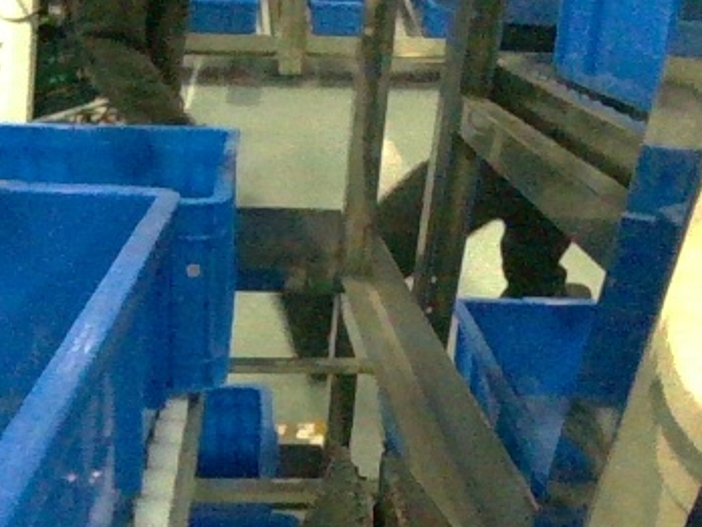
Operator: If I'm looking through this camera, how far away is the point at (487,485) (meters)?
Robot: 0.565 meters.
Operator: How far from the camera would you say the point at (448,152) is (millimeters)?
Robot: 976 millimeters.
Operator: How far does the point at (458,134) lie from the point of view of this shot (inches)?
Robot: 37.2 inches.
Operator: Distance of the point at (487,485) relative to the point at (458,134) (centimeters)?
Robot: 48.6 centimeters.
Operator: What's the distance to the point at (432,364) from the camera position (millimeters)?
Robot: 752 millimeters.
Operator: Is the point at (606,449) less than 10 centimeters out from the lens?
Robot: No.
